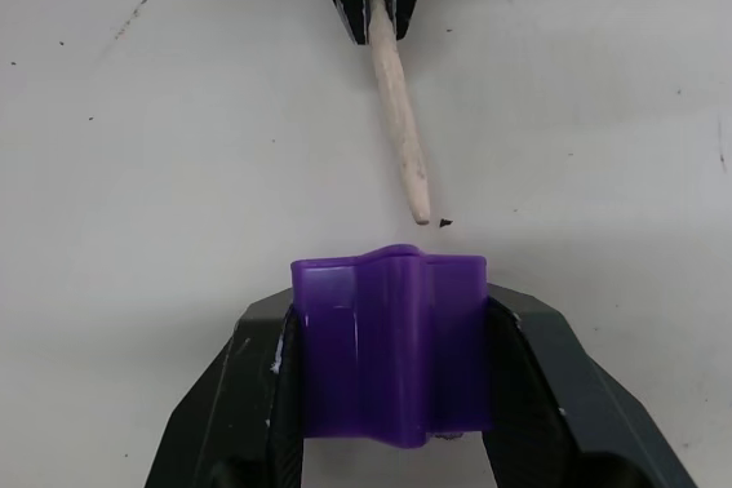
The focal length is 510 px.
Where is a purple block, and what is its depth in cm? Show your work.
Position in the image: (393, 315)
Edges: (387, 247), (398, 446)
Apparent size = √((398 − 387)² + (446 − 247)²) = 199 px
Real size ≈ 3.0 cm
Depth = focal length × real size ÷ apparent size = 510 × 3.0 ÷ 199 = 7.7 cm
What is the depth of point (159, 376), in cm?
10.0
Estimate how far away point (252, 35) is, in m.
0.112
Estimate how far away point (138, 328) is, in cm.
10.2
